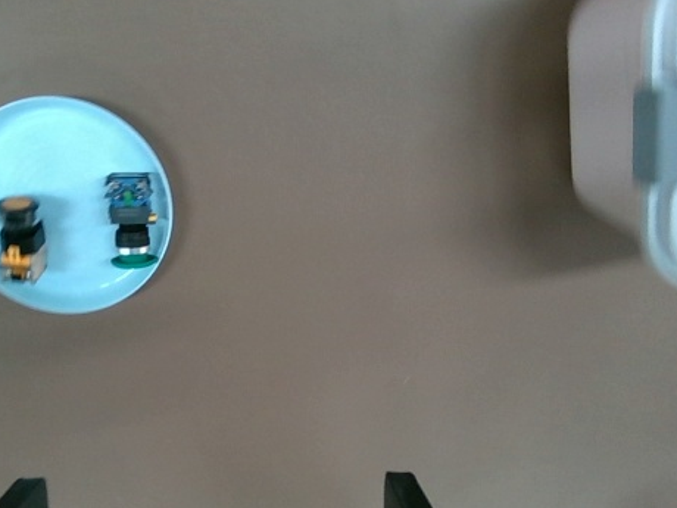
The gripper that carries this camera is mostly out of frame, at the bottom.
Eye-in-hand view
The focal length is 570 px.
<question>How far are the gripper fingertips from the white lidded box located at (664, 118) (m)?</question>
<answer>about 0.344 m</answer>
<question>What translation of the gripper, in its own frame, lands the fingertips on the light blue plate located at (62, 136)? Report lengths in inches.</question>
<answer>left: 5.9 in, up: 5.8 in and forward: 12.5 in</answer>
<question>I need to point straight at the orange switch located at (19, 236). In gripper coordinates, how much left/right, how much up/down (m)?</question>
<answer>left: 0.183 m and up: 0.065 m</answer>
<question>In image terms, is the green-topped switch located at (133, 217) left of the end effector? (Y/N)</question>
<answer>Y</answer>
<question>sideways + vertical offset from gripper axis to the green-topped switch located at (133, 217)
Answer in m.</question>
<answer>left: 0.091 m and up: 0.081 m</answer>
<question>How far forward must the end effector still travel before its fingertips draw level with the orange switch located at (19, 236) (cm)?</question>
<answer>about 30.5 cm</answer>
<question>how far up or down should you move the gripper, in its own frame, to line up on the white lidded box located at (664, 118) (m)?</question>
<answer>up: 0.139 m</answer>
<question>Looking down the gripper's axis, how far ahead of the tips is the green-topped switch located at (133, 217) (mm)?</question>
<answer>about 313 mm</answer>
